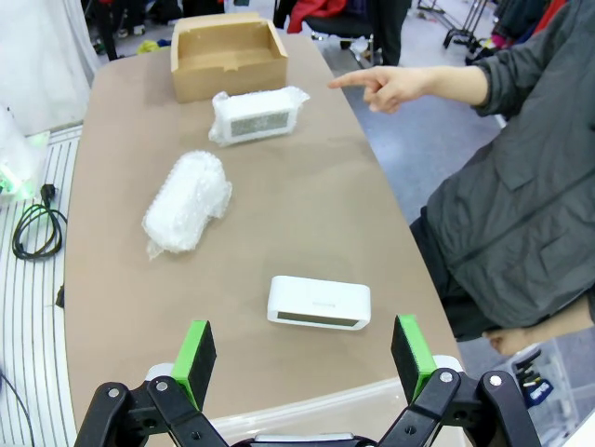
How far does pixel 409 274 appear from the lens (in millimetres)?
534

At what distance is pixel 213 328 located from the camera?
46.3cm

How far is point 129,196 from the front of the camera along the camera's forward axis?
0.553m

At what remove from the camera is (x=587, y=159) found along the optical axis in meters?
0.348

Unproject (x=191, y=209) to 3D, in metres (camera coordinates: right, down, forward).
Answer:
(-0.155, -0.031, 0.473)

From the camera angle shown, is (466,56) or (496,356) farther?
(466,56)

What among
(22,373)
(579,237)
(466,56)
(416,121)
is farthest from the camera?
(466,56)

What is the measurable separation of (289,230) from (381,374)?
0.879 feet

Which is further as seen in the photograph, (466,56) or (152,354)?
(466,56)

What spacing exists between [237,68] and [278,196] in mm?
293

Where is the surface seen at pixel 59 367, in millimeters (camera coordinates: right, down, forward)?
(-470, 269, 509)

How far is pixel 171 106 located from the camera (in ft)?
2.197

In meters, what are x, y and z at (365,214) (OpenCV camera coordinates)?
(0.117, -0.027, 0.581)

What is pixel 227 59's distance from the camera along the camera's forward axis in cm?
76.5

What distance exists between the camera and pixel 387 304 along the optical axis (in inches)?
19.91

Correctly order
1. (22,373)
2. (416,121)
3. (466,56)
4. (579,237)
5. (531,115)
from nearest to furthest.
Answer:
(579,237)
(531,115)
(22,373)
(416,121)
(466,56)

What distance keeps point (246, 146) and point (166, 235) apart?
261mm

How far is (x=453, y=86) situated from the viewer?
1.680ft

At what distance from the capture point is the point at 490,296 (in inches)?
22.76

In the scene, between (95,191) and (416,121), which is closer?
(95,191)

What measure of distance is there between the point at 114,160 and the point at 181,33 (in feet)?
1.167

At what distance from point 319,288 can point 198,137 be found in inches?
15.51

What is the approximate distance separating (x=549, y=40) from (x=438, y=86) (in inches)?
9.40
